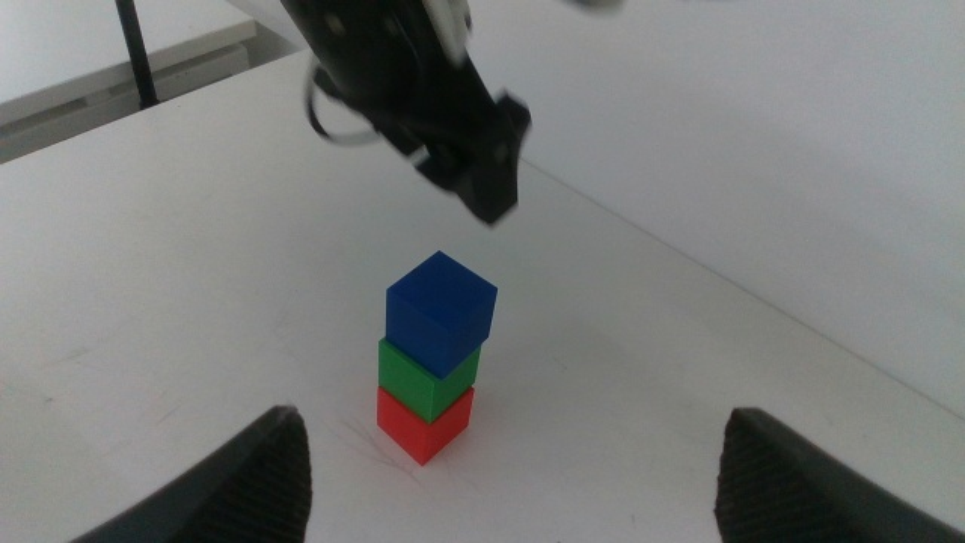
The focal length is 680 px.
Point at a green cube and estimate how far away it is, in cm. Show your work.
Pixel: (427, 392)
Edges: (379, 378), (471, 386)
Size in pixels = √((471 - 379)² + (386 - 378)²) = 92 px
True size ≈ 6.4 cm
Depth = focal length × true size / size in pixels = 680 × 6.4 / 92 = 47.3 cm
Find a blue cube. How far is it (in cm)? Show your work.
Pixel: (441, 300)
Edges: (407, 353), (469, 270)
Size in pixels = √((469 - 407)² + (353 - 270)²) = 104 px
True size ≈ 6.8 cm
Depth = focal length × true size / size in pixels = 680 × 6.8 / 104 = 44.5 cm
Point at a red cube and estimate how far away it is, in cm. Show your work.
Pixel: (424, 438)
Edges: (379, 426), (466, 426)
Size in pixels = 466 - 379 = 87 px
True size ≈ 6.7 cm
Depth = focal length × true size / size in pixels = 680 × 6.7 / 87 = 52.4 cm
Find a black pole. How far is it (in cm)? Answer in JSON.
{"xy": [139, 38], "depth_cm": 76.1}
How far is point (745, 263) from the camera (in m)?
0.684
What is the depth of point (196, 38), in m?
0.885
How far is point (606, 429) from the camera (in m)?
0.560
